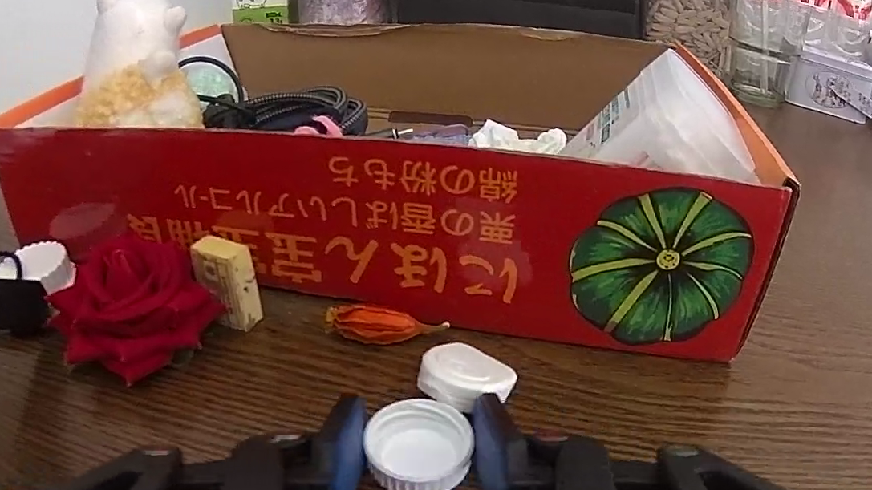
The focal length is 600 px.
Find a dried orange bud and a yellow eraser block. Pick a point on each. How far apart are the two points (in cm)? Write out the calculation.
Dried orange bud: pixel (379, 325), depth ≈ 20.2 cm
Yellow eraser block: pixel (230, 285), depth ≈ 20.2 cm
Gap across the image ≈ 5.4 cm
Depth gap = 20.2 − 20.2 = 0.0 cm
Distance = √(gap across the image² + depth gap²) = √(5.4² + 0.0²) = 5.4 cm
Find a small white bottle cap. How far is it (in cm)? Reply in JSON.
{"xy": [419, 449], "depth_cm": 13.6}
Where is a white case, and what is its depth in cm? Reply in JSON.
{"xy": [467, 373], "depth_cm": 17.6}
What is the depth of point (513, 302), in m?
0.200
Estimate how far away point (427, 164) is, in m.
0.177
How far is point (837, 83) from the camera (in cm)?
49.2
